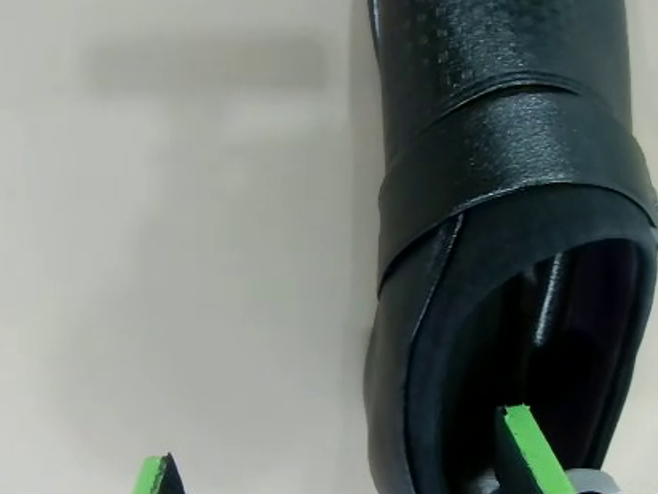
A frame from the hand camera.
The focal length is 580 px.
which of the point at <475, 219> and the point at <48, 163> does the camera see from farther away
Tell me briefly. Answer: That's the point at <48, 163>.
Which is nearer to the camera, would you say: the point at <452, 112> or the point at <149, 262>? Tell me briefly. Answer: The point at <452, 112> is in front.
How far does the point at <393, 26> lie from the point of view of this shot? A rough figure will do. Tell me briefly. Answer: The point at <393, 26> sits about 15 centimetres away.
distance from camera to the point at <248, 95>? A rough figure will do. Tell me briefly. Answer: It's roughly 19 centimetres from the lens.
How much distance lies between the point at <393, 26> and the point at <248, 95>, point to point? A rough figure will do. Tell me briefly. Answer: 6 centimetres
